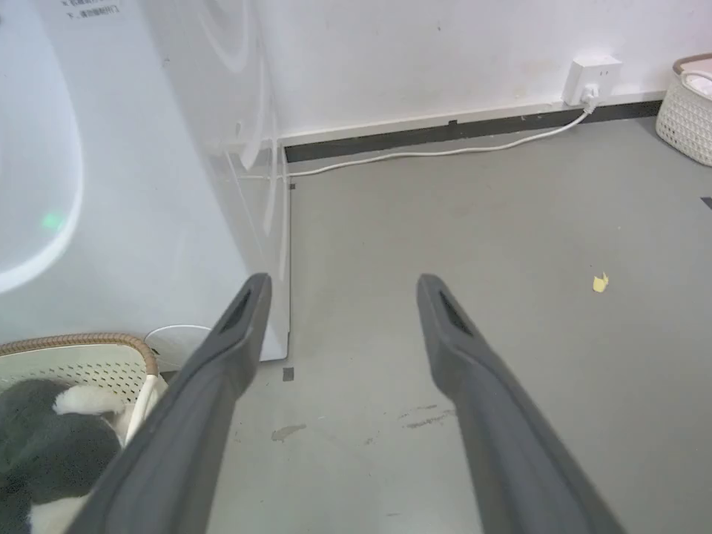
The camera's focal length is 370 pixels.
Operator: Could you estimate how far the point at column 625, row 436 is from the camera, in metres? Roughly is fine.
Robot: 0.45 metres.
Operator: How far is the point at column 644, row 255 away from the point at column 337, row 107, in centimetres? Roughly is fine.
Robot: 64 centimetres.
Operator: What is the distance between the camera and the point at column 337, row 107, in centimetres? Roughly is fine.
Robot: 79 centimetres.
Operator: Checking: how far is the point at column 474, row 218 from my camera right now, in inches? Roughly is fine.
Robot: 28 inches.
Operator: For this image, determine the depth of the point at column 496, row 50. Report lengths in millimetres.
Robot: 738 millimetres.
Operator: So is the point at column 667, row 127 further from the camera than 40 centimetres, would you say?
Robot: Yes.
